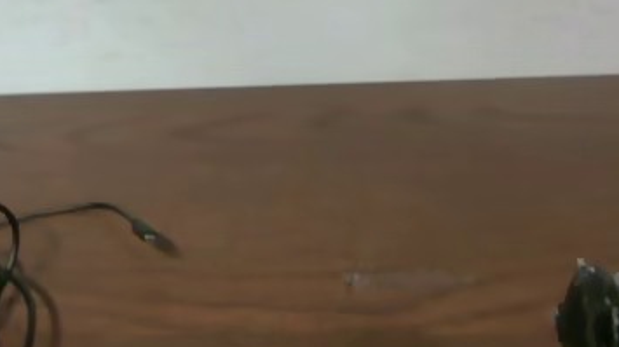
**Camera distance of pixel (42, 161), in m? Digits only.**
0.501

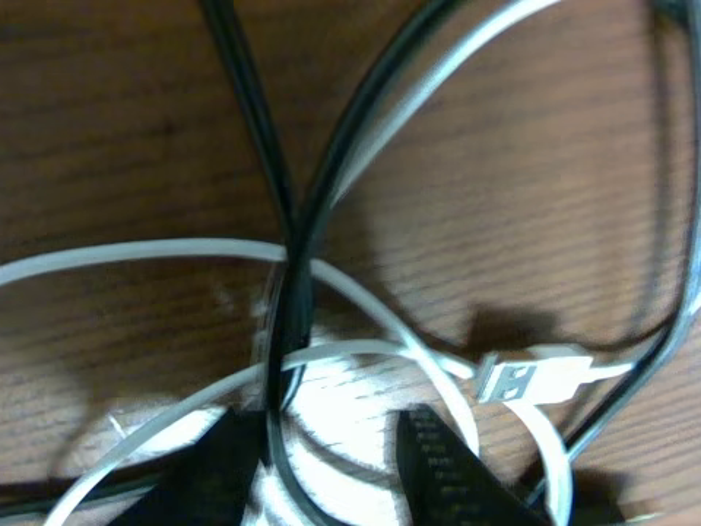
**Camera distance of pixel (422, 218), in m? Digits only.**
0.100

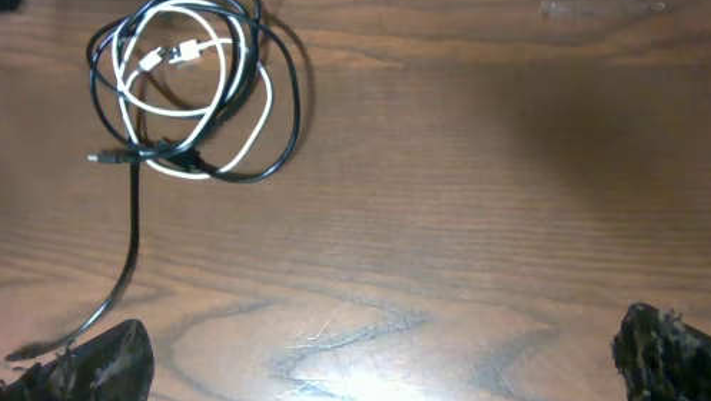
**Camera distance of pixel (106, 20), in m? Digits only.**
0.414

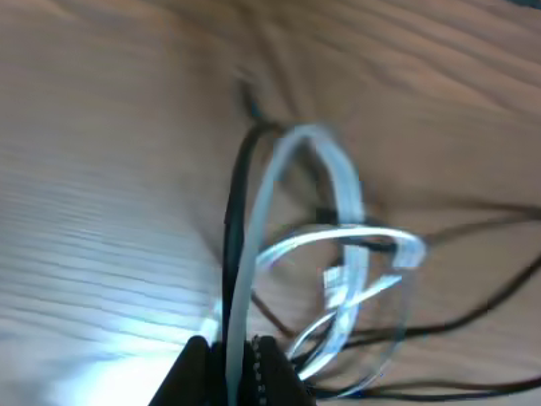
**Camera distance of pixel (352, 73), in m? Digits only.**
0.268

